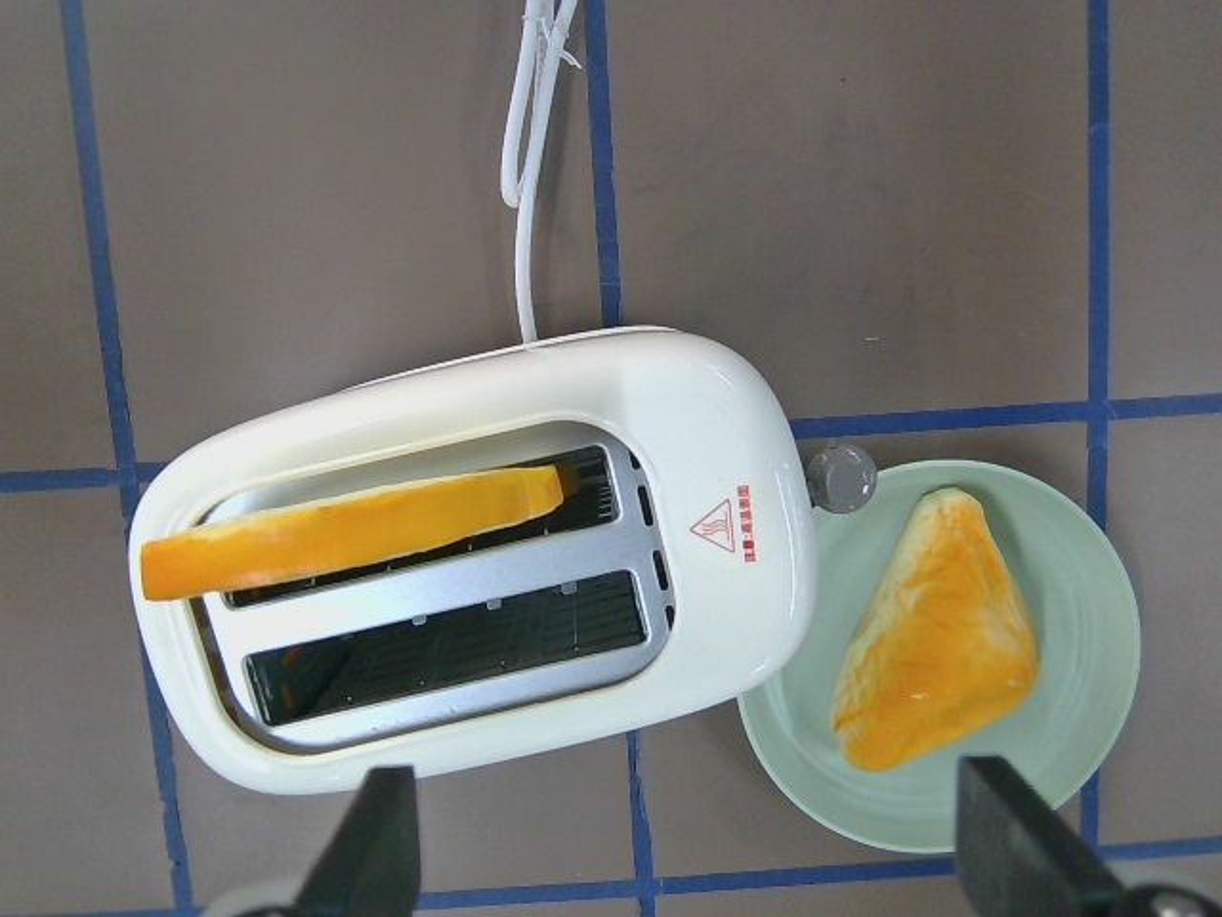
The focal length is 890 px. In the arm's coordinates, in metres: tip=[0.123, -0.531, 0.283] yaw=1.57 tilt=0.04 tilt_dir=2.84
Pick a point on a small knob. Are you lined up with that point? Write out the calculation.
Small knob: pixel (842, 476)
Going straight down, the gripper lands at: (647, 607)
Gap right in the image ≈ 0.068 m
Gap up in the image ≈ 0.040 m
Image right, in the arm's axes = (cos(yaw), sin(yaw)) = (cos(1.57), sin(1.57)) = (0.001, 1.000)
Image up, in the arm's axes = (-sin(yaw), cos(yaw)) = (-1.000, 0.001)
Move = gap right · image right + gap up · image up = 0.068 · (0.001, 1.000) + 0.040 · (-1.000, 0.001) = (-0.040, 0.068) m
New position = tip + move = (0.123, -0.531) + (-0.040, 0.068) = (0.083, -0.463) m
Distance to move = √((-0.040)² + 0.068²) = 0.079 m
Lined up (within 0.02 m)? 0.079 ≥ 0.02, so no
